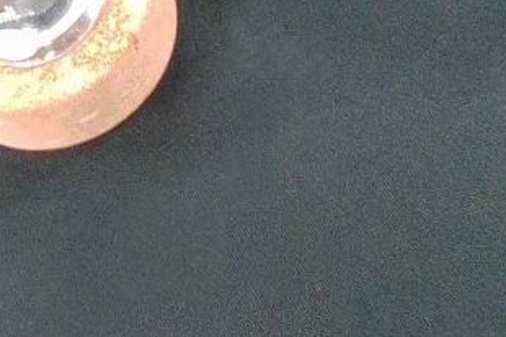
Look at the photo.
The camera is 26.8 centimetres above the work surface.
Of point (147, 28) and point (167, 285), point (167, 285) is lower.
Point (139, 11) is 2.9 centimetres above the work surface.
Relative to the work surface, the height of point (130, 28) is 2.9 centimetres.
